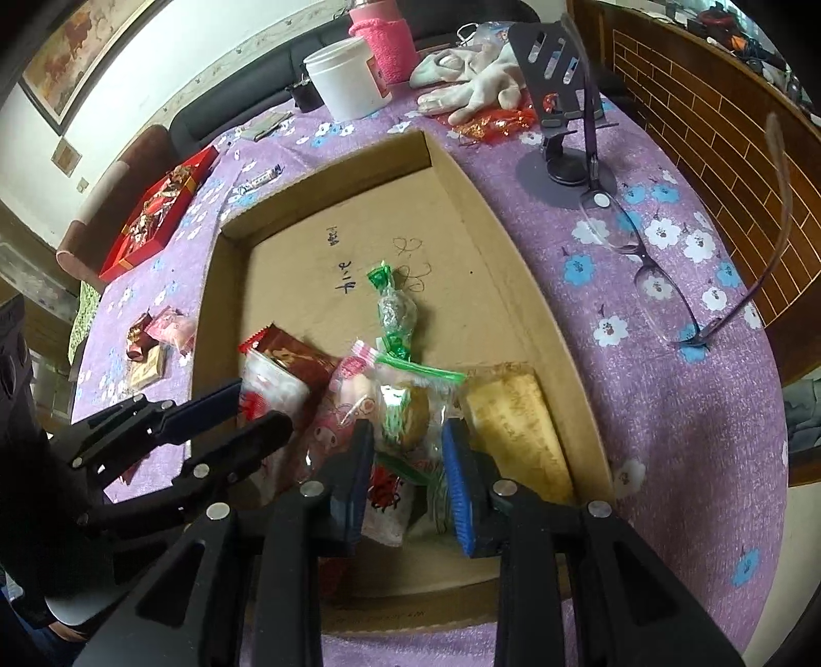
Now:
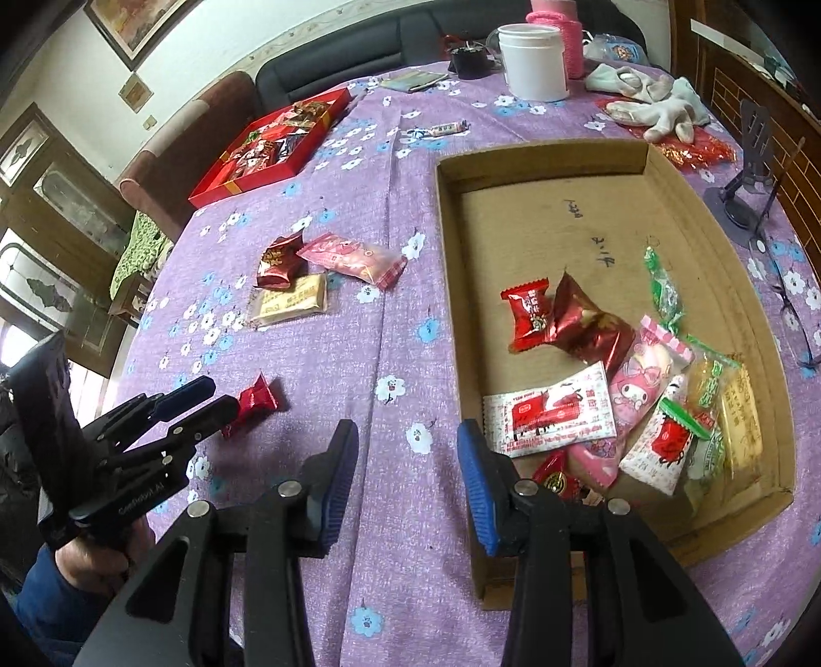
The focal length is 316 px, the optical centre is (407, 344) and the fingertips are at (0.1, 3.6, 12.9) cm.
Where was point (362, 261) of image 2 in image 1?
[172, 333]
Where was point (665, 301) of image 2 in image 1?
[383, 322]
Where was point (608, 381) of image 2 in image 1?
[303, 427]
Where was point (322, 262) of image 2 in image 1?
[156, 336]
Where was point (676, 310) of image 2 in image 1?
[393, 329]
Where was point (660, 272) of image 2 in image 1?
[386, 288]
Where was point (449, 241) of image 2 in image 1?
[212, 307]
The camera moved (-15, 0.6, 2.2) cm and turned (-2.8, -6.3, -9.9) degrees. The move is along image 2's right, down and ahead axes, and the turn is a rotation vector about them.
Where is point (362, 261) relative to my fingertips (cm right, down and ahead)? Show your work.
In image 1: (172, 333)
Lens distortion: too large to triangulate
Depth ~ 23.2 cm
Right of the camera ~ -3.5 cm
Down from the camera ~ -6.3 cm
From the fingertips = (right, down, depth) - fingertips = (-3.5, -6.3, 23.2) - (0.1, 3.6, 12.9) = (-3.6, -9.9, 10.3) cm
Would the fingertips close on that exact spot? no
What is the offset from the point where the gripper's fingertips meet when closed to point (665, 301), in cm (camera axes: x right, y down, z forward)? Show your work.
In image 1: (383, 322)
Lens distortion: too large to triangulate
Depth ~ 14.5 cm
Right of the camera ~ 15.8 cm
Down from the camera ~ -2.7 cm
From the fingertips = (right, down, depth) - fingertips = (15.8, -2.7, 14.5) - (0.1, 3.6, 12.9) = (15.7, -6.3, 1.6) cm
Would the fingertips close on that exact spot? no
